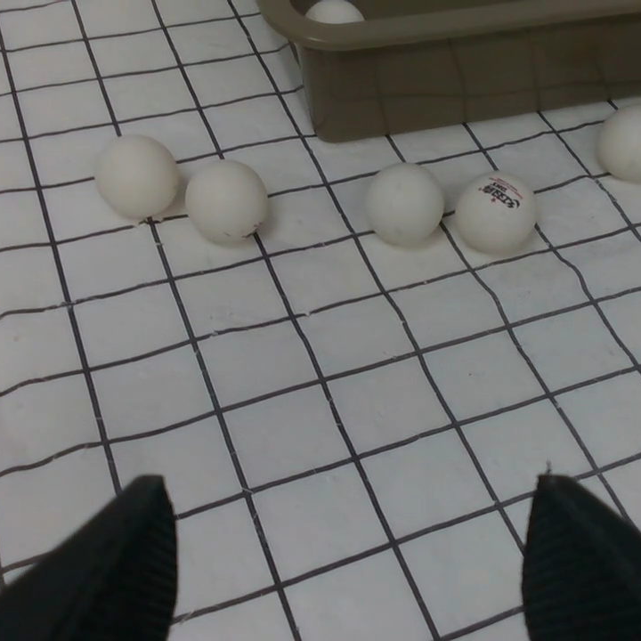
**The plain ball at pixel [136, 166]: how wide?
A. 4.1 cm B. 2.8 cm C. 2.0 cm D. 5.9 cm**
A.

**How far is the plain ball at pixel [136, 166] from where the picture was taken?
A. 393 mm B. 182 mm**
A.

